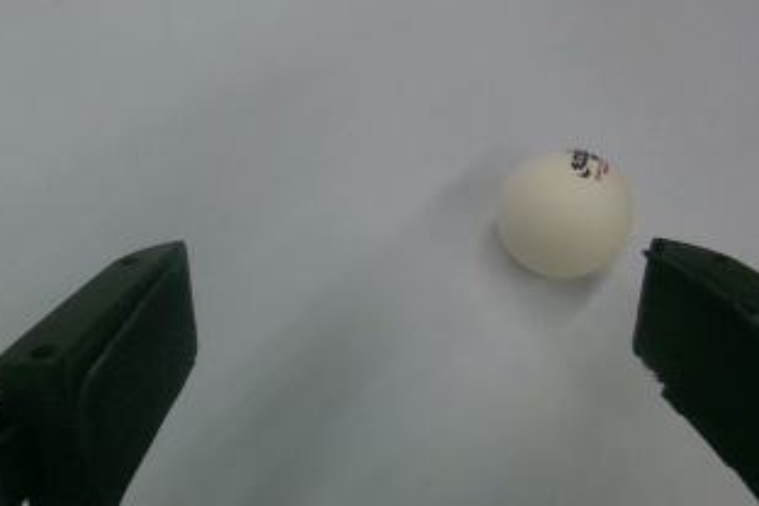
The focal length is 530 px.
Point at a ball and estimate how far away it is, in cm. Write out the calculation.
Pixel: (563, 212)
Edge pixels: (497, 214), (631, 214)
Size in the image = 631 - 497 = 134 px
True size ~ 3.7 cm
Depth = focal length * true size / size in the image = 530 * 3.7 / 134 = 14.6 cm
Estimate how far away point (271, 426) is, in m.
0.139
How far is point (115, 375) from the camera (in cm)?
6.8
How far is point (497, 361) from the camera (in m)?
0.157
